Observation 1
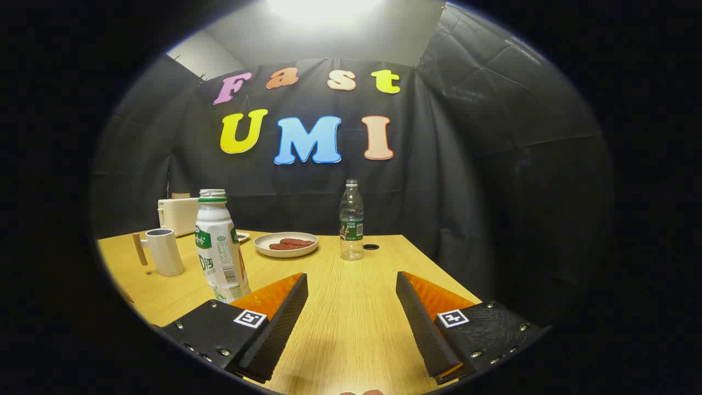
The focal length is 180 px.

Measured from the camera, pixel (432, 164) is 79.5 centimeters away.
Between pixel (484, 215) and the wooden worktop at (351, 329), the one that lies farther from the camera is pixel (484, 215).
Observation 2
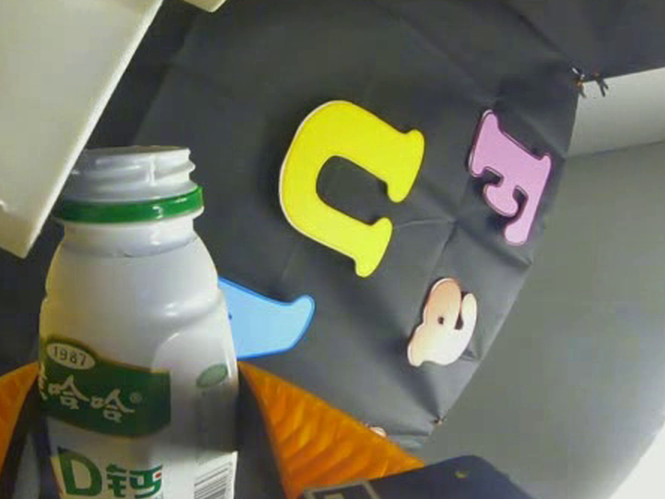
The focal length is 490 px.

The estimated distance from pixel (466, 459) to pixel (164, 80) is 73.7 centimeters.
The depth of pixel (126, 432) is 10.3 centimeters.
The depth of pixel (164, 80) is 68.0 centimeters.
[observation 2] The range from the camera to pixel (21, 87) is 5.6 centimeters.
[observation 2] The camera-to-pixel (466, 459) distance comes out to 9.6 centimeters.
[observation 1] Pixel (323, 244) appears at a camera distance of 58.6 centimeters.
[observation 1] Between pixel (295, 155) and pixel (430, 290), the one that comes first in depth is pixel (430, 290).
